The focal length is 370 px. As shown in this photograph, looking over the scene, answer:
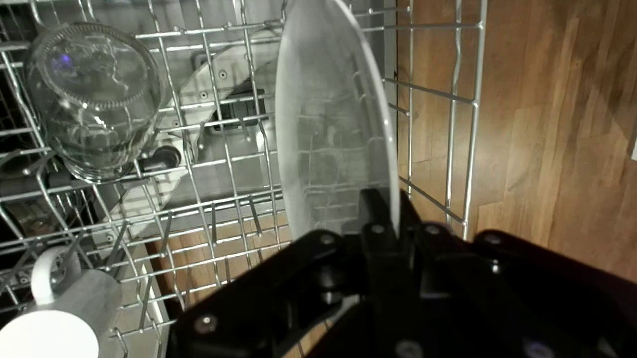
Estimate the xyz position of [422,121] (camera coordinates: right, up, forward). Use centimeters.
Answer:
(31.5, 18.1, 113.1)

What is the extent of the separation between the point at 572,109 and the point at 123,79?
1.45 m

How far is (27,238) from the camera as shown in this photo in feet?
1.11

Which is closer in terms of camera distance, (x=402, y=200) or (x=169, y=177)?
(x=402, y=200)

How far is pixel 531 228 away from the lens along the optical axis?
4.652 feet

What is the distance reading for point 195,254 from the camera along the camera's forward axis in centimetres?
107.6

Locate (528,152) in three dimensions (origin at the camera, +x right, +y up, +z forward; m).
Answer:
(0.727, 0.095, 1.282)

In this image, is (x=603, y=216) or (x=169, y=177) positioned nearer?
(x=169, y=177)

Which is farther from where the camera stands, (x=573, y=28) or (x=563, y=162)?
(x=563, y=162)

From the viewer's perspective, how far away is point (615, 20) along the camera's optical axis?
1.18m

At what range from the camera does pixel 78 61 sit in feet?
0.71

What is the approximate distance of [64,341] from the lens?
12.47 inches

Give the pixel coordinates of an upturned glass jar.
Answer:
[94,99]

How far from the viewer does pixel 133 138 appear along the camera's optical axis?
26.0cm

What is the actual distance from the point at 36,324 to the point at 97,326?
0.05m

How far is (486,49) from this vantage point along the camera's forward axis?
1.10 metres

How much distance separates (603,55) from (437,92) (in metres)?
1.25

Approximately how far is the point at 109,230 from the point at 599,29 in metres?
1.47
